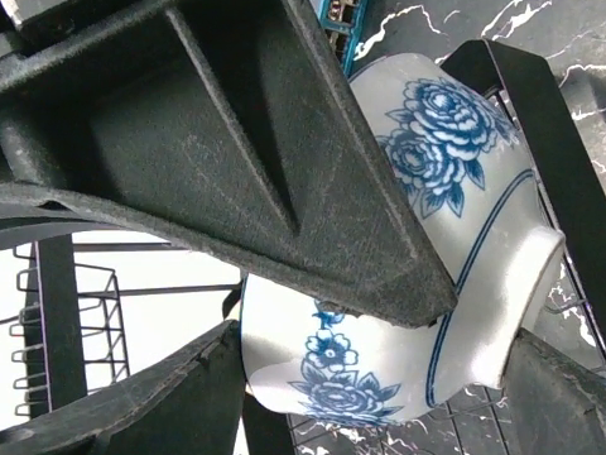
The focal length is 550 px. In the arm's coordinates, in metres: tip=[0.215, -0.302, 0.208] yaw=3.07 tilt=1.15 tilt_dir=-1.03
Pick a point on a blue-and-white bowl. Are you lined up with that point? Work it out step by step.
Blue-and-white bowl: pixel (347, 369)
Spot straight below the gripper: (375, 331)
Offset right in the image ≈ 0.012 m (measured parallel to the ground, though from here the point appears left of the landing spot)
Offset up in the image ≈ -0.006 m
Image right, in the arm's axes = (cos(yaw), sin(yaw)) = (cos(3.07), sin(3.07)) = (-0.997, 0.072)
Image up, in the arm's axes = (-sin(yaw), cos(yaw)) = (-0.072, -0.997)
Move = offset right · image right + offset up · image up = 0.012 · (-0.997, 0.072) + (-0.006) · (-0.072, -0.997) = (-0.012, 0.007) m
Target = tip + move = (0.215, -0.302) + (-0.012, 0.007) = (0.203, -0.295) m
Distance to move = √((-0.012)² + 0.007²) = 0.014 m
Lined up (within 0.02 m)? 0.014 < 0.02, so yes
